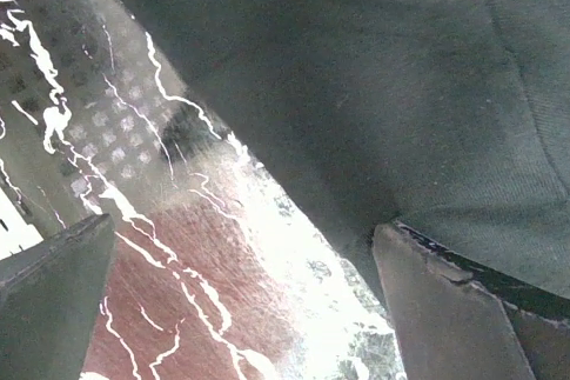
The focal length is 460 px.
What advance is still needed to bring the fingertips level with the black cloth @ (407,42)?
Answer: 2.1 cm
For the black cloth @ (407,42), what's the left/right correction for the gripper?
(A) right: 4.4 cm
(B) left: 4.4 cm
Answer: A
